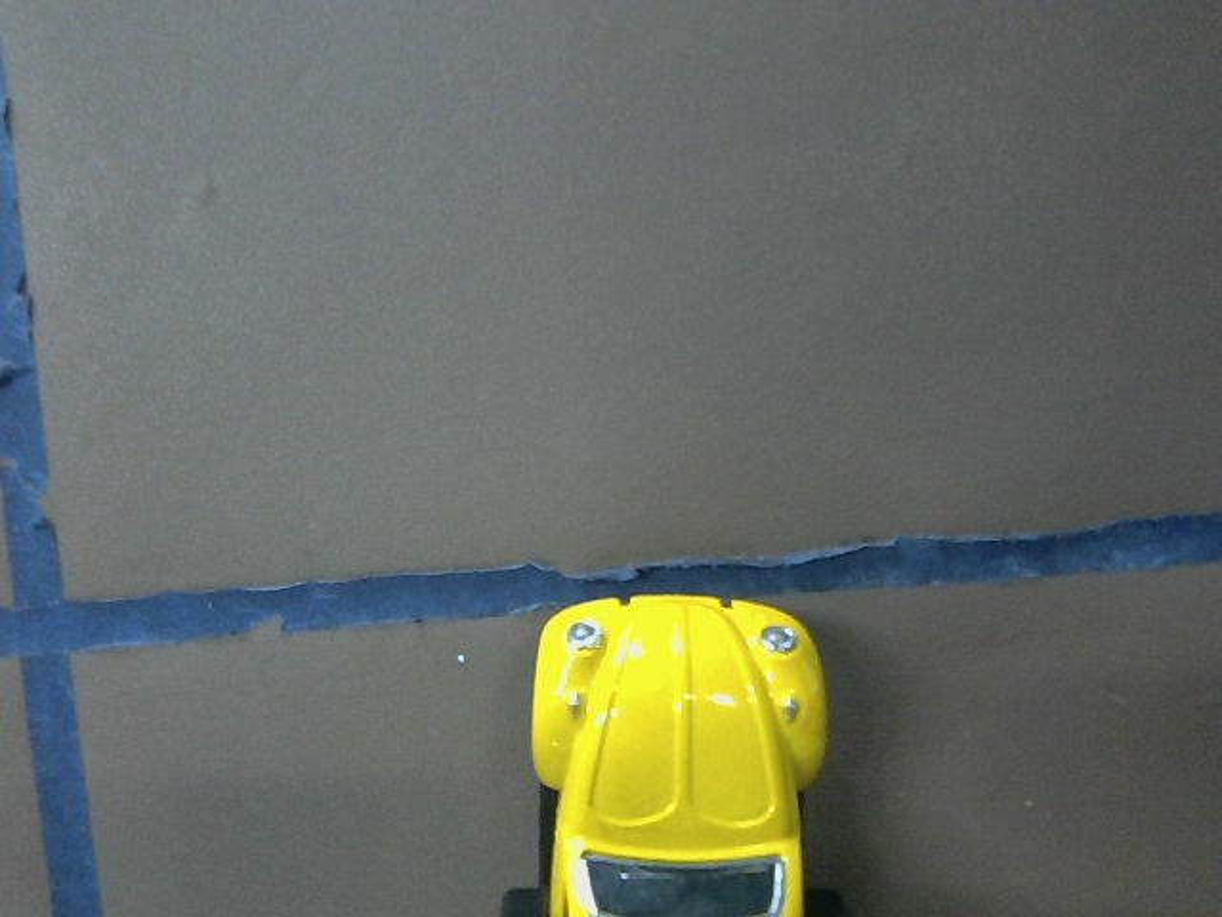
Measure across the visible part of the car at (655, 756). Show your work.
True span ~ 4.6 cm
Edge pixels: (533, 756), (823, 756)
Apparent span = 823 - 533 = 290 px
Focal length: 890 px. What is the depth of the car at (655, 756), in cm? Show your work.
Distance from the camera = focal length * true span / apparent span = 890 * 4.6 / 290 = 14.1 cm
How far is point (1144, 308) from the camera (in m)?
0.165
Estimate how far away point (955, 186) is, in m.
0.165
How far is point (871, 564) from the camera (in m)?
0.167
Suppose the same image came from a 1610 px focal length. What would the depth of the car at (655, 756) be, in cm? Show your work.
Distance from the camera = focal length * true span / apparent span = 1610 * 4.6 / 290 = 25.5 cm
